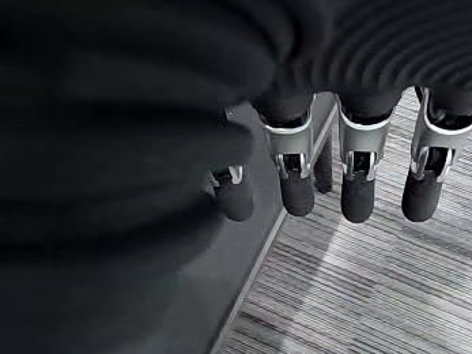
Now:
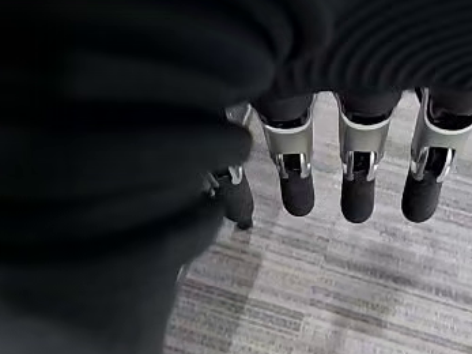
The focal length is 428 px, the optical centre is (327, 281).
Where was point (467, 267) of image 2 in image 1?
out of view
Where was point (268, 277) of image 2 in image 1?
[343, 242]
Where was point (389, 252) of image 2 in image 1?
[470, 228]
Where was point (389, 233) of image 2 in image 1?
out of view
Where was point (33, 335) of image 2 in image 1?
on the gripper
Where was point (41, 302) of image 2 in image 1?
on the gripper
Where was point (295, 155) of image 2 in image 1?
on the gripper
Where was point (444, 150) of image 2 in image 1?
on the gripper
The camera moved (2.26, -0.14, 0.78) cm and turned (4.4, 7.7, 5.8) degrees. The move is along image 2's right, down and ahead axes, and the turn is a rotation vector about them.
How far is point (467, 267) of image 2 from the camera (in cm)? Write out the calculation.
Same point in image 1: out of view, so can't triangulate
Depth by eye ≈ 61.5 cm
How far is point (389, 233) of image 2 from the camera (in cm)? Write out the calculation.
Same point in image 1: out of view, so can't triangulate
Depth by eye ≈ 63.8 cm
